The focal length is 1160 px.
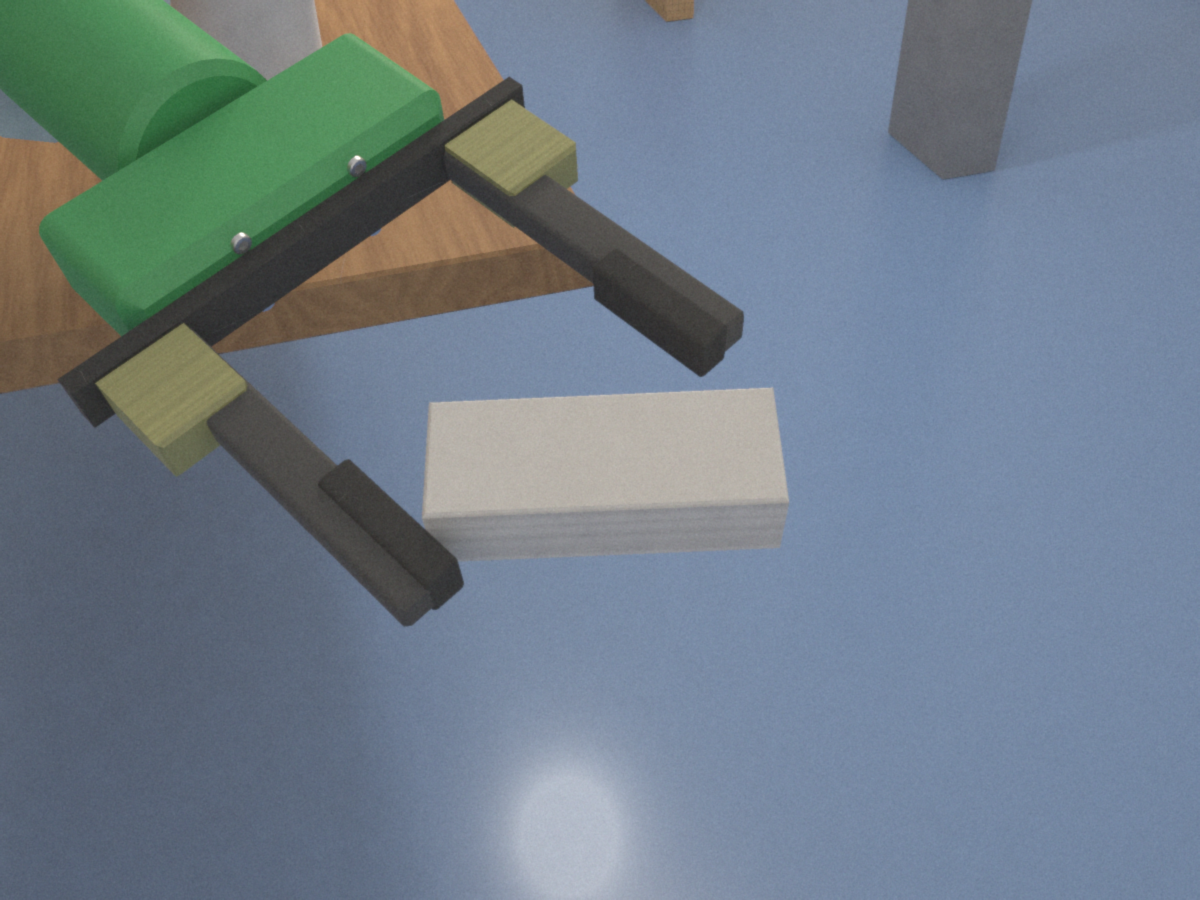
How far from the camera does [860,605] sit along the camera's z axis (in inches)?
53.67

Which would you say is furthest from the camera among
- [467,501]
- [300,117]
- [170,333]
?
[300,117]

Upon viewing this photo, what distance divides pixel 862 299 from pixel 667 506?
171.0 cm

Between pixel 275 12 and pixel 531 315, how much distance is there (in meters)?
1.276

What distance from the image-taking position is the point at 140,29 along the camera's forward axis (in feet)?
0.942

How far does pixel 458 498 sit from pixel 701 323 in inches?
2.67

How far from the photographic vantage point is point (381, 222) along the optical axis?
287 millimetres

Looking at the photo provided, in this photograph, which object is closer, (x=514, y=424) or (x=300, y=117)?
(x=514, y=424)

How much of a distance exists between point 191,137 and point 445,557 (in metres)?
0.131

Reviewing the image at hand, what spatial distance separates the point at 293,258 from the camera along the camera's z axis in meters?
0.272

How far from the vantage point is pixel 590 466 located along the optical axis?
22.9 cm

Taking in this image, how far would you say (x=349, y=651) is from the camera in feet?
4.339

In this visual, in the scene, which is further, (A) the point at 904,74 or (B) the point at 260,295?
(A) the point at 904,74

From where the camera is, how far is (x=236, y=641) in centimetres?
133.7

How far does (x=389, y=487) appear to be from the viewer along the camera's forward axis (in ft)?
5.041

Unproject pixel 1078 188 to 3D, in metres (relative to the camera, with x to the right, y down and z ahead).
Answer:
(0.886, -0.484, 2.138)

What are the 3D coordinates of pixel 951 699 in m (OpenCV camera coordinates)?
(0.383, 0.272, 1.257)
